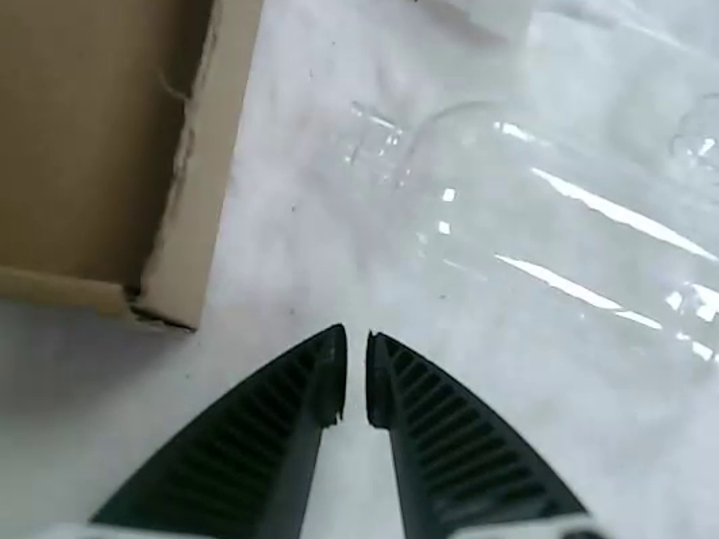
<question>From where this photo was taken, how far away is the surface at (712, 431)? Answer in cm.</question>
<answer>14.9 centimetres.</answer>
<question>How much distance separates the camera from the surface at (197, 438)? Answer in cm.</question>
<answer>10.1 centimetres.</answer>
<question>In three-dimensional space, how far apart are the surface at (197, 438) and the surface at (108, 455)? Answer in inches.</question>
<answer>2.1 inches.</answer>
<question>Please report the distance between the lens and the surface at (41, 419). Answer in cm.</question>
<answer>14.3 centimetres.</answer>
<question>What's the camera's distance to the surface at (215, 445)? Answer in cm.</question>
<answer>9.9 centimetres.</answer>
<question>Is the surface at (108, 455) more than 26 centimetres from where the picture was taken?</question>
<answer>No.</answer>
